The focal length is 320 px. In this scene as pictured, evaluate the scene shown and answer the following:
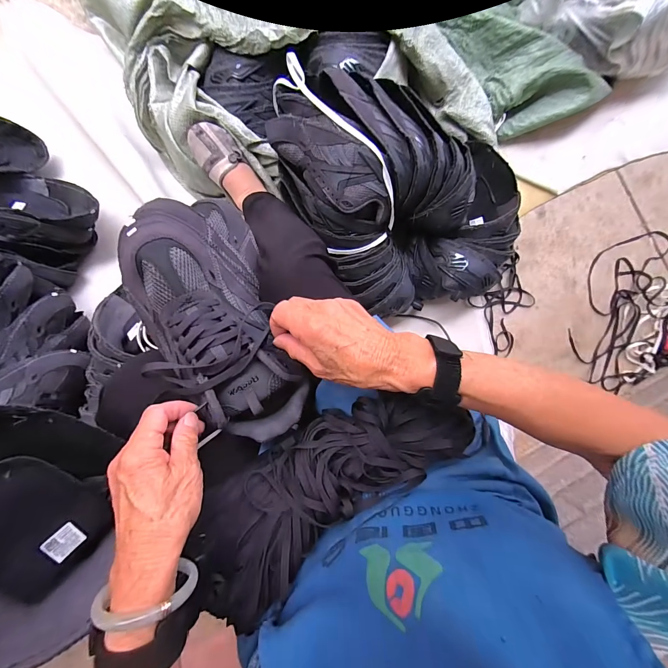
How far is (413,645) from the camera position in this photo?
19.3 centimetres

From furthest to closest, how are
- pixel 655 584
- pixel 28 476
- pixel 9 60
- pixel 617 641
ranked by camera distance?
pixel 9 60
pixel 28 476
pixel 655 584
pixel 617 641

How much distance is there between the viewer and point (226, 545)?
0.318 meters

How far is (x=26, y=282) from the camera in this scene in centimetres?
56.7

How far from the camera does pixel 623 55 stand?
73.5cm

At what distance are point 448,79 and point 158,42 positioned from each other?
0.591 meters

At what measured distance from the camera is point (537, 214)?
2.724 ft

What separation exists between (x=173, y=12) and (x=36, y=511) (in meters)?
0.828

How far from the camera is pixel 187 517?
23.9cm

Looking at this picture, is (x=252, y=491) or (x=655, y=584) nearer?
(x=655, y=584)

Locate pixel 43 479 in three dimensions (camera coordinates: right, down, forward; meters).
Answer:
(-0.258, 0.129, 0.283)

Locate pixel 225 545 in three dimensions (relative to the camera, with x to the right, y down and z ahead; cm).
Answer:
(-10.8, 21.1, 31.8)

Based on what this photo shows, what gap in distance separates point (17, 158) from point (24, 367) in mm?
433

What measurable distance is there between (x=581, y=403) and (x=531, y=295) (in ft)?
2.171

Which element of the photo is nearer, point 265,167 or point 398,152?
point 398,152

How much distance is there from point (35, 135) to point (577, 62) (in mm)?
1234

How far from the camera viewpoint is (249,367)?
31.9 centimetres

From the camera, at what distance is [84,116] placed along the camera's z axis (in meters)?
0.660

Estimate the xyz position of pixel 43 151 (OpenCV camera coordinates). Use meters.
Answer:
(-0.608, -0.382, 0.666)

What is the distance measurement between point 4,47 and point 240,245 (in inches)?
32.24

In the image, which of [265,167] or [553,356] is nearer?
[265,167]

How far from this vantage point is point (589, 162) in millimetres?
847

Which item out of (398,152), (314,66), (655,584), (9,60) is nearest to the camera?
(655,584)
